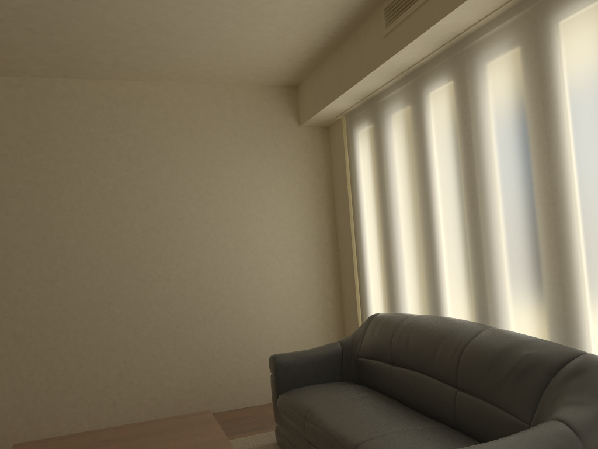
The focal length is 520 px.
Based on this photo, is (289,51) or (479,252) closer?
(479,252)

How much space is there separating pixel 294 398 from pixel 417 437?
1097mm

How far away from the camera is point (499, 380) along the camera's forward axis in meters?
2.38

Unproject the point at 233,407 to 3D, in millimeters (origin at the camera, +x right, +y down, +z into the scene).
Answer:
(-590, 1658, 4689)

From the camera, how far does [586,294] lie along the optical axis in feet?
7.87

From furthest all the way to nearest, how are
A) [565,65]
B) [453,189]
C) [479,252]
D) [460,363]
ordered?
[453,189] > [479,252] > [460,363] > [565,65]

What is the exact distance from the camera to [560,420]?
6.47 ft

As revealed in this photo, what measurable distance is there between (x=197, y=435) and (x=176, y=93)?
10.3ft

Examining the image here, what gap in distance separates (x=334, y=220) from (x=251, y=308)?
119cm

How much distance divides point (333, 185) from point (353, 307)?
3.97 ft

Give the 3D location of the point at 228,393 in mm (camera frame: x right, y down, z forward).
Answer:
(-636, 1523, 4683)

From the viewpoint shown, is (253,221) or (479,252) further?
(253,221)

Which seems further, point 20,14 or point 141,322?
point 141,322

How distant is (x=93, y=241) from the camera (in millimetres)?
4403

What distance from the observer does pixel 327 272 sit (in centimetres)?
508

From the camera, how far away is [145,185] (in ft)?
15.0

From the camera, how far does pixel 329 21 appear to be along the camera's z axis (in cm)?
370

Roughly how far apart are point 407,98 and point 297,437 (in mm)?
2436

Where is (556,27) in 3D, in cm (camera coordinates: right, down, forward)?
(123, -94, 247)

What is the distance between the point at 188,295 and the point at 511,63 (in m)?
3.19

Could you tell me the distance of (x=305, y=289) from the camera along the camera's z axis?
16.4 ft

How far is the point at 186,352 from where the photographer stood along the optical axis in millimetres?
4587

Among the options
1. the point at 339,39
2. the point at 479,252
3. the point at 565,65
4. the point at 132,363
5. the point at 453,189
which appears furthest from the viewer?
the point at 132,363
